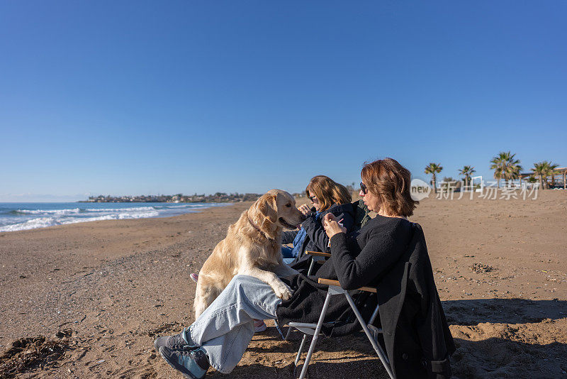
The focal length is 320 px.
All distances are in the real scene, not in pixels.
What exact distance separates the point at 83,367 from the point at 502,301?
487 centimetres

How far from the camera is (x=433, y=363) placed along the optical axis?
190 cm

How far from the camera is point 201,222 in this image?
1833 cm

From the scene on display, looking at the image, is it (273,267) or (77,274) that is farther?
(77,274)

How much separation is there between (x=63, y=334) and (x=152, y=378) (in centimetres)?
167

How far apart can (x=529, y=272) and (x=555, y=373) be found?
365cm

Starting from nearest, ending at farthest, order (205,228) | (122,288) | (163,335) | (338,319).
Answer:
(338,319)
(163,335)
(122,288)
(205,228)

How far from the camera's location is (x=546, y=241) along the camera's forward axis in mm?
8008

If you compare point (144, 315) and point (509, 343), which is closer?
point (509, 343)

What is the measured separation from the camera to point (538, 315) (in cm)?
363

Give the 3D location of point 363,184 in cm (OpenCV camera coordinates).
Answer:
(60, -4, 238)

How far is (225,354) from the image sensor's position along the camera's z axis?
2.42 metres

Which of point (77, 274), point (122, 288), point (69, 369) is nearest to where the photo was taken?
point (69, 369)

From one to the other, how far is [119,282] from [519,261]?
7.75 meters

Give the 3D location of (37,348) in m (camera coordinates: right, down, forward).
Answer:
(-2.51, 1.62, 3.22)

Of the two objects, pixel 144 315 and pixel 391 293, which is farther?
pixel 144 315

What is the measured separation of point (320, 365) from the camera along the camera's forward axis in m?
2.86

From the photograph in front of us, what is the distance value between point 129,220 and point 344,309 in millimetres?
21136

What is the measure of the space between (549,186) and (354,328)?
4928 cm

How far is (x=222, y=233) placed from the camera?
12.6 meters

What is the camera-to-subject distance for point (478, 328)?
3.35 meters

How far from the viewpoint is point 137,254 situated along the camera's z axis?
8.57 m

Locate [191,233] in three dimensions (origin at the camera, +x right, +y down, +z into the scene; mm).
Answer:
(-3746, 1808, 12875)
